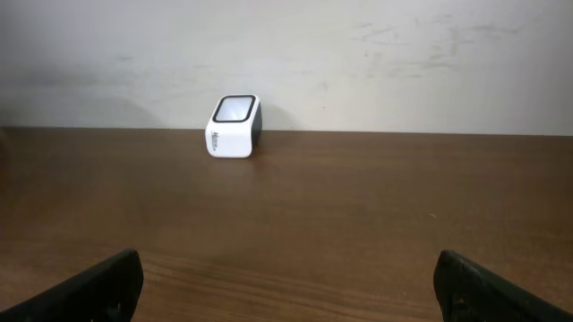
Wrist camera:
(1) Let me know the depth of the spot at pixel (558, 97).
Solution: Estimated at 501 millimeters.
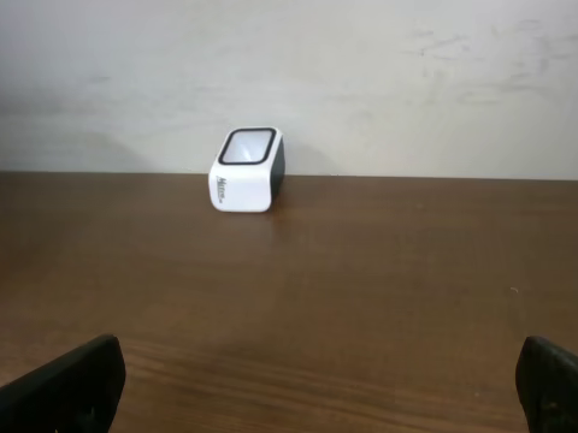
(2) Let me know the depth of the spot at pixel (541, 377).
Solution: Estimated at 81 millimeters.
